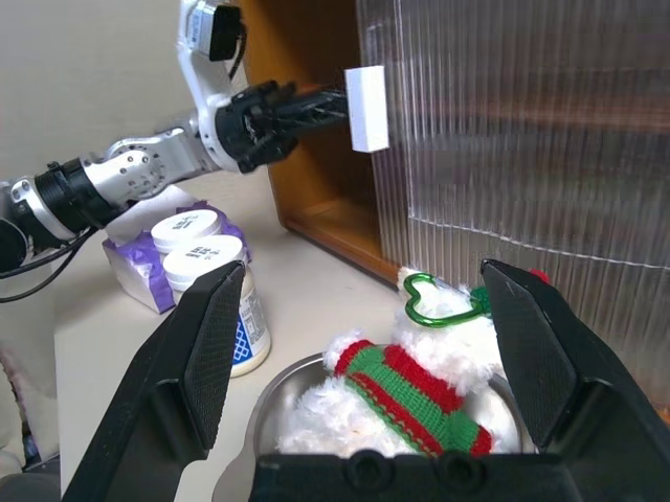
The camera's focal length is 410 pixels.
Question: How far off is the spot at pixel (665, 211) from the spot at pixel (534, 354)? I need it in m.
Answer: 0.165m

Question: How much distance separates the camera from the spot at pixel (269, 160)? I need it in m.
Answer: 0.340m

Question: Camera-to-spot at pixel (307, 373) range? I need it in m.
Answer: 0.257m

Question: The spot at pixel (415, 117) or the spot at pixel (534, 354), farther from camera?
Answer: the spot at pixel (415, 117)

Question: Find the depth of the spot at pixel (462, 462). I need it in m.
Answer: 0.061m

